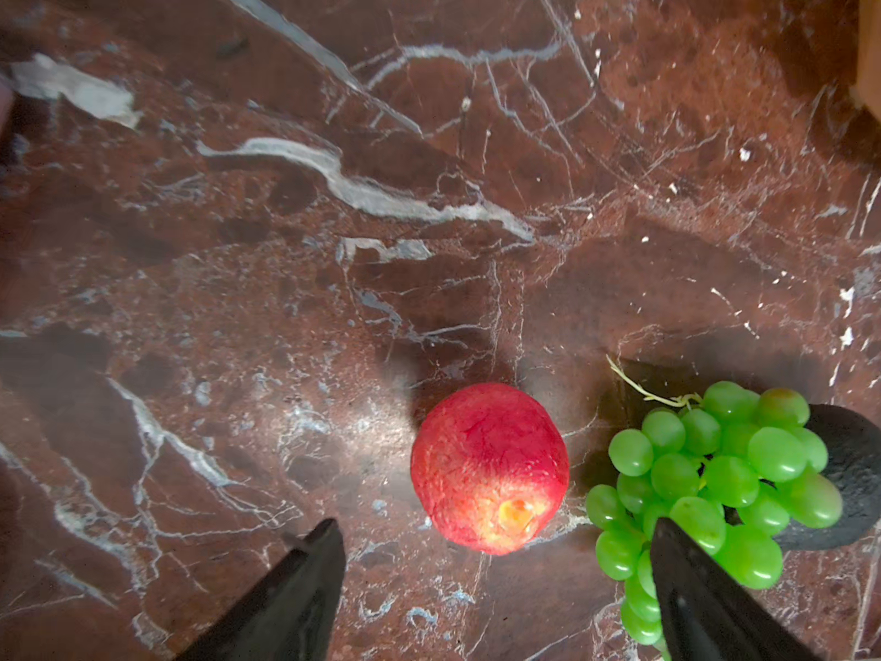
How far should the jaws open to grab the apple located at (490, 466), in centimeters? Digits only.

5.6

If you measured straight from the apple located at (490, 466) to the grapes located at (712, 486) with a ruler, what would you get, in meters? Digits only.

0.096

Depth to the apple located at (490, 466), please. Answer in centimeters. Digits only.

12.3

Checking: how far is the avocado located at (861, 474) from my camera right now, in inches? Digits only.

6.4

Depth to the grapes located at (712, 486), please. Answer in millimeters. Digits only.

151

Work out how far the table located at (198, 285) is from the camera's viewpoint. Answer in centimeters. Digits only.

13.7

